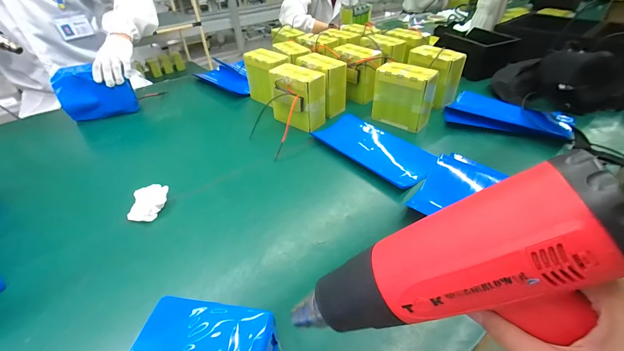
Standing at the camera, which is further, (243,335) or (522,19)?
(522,19)

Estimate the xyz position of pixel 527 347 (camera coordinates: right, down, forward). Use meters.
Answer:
(0.142, 0.113, 0.189)

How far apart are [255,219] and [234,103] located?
0.505 meters

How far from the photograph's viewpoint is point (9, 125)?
2.776ft

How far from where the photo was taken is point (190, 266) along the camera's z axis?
1.616 ft

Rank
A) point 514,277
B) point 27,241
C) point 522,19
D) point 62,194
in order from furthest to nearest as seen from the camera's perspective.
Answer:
point 522,19
point 62,194
point 27,241
point 514,277

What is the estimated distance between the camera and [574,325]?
17.7cm

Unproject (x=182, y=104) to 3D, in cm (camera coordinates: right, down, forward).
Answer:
(-43.1, -23.7, 94.9)

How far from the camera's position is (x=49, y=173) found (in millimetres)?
713

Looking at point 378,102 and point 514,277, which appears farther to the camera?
point 378,102

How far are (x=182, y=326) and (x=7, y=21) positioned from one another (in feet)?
3.678

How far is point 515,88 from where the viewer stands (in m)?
0.830

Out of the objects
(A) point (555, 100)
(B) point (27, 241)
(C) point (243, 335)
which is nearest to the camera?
(C) point (243, 335)

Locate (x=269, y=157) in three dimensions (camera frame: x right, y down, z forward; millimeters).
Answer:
(-103, -43, 693)

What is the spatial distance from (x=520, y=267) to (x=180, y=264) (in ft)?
1.611

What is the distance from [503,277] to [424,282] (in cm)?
4.7

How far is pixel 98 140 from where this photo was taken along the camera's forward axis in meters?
0.824

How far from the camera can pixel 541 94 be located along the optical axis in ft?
2.758

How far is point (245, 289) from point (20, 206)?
550 mm

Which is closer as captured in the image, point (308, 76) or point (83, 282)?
point (83, 282)

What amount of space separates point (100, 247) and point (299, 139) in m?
0.468

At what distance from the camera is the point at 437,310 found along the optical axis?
191 millimetres

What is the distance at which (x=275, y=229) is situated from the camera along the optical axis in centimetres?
54.4
